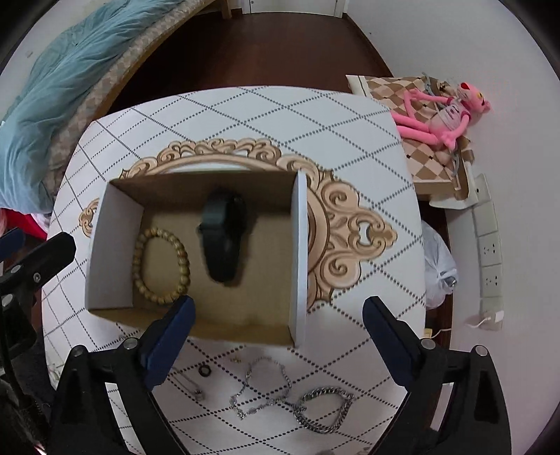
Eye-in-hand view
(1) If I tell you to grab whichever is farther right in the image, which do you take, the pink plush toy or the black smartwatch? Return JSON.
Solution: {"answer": "the pink plush toy"}
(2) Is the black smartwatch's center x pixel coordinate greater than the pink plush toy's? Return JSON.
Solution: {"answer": "no"}
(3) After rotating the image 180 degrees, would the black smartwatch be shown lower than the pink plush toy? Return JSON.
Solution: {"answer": "no"}
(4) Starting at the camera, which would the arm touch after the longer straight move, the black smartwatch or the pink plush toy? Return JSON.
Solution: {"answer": "the pink plush toy"}
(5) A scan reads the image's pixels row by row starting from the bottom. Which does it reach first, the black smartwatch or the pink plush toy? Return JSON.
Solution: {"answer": "the black smartwatch"}
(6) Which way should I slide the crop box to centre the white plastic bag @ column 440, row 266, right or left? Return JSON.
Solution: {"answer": "right"}
